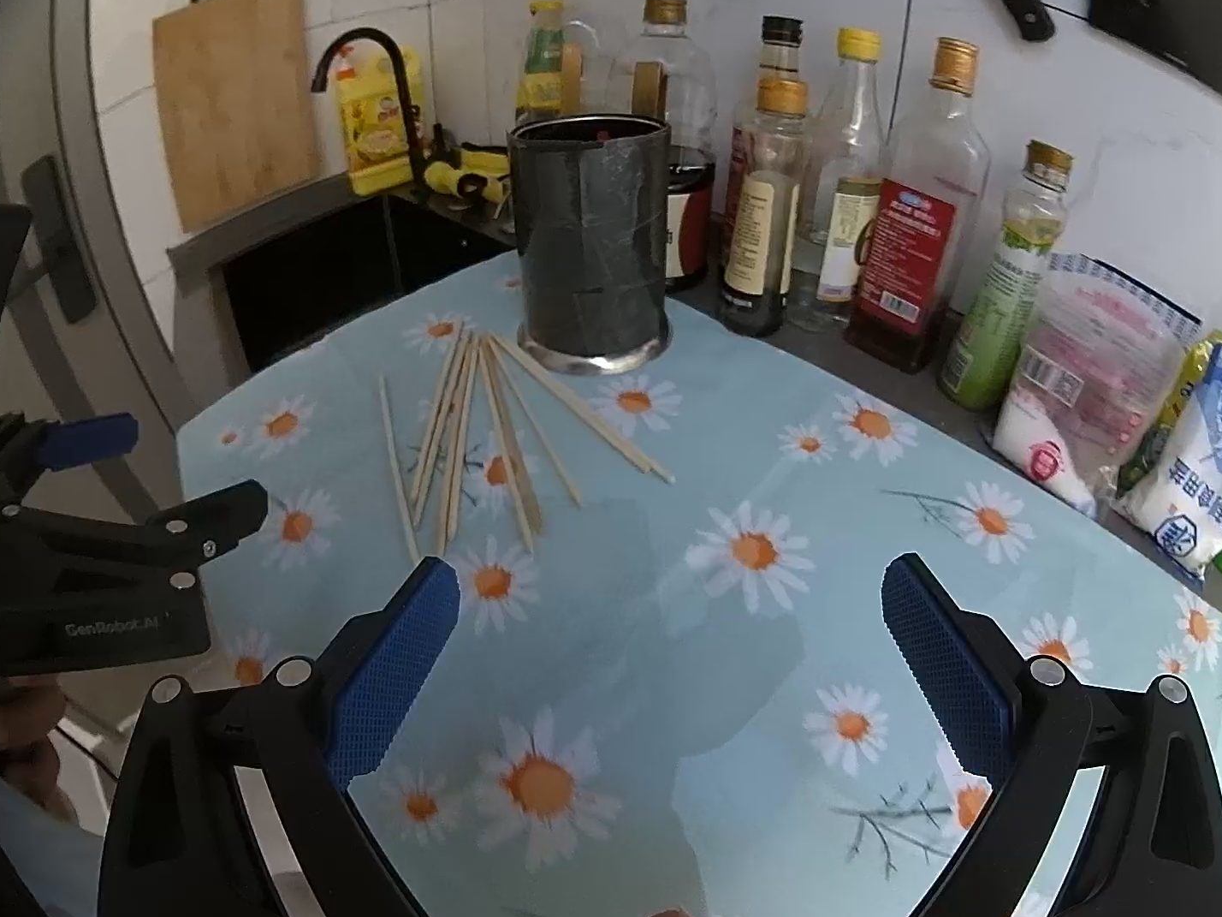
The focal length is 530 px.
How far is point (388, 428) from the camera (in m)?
0.32
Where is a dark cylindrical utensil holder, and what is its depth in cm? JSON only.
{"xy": [591, 239], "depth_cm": 30.8}
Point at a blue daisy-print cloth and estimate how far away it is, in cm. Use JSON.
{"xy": [750, 682], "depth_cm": 21.0}
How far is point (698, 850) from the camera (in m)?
0.15
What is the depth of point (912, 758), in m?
0.18
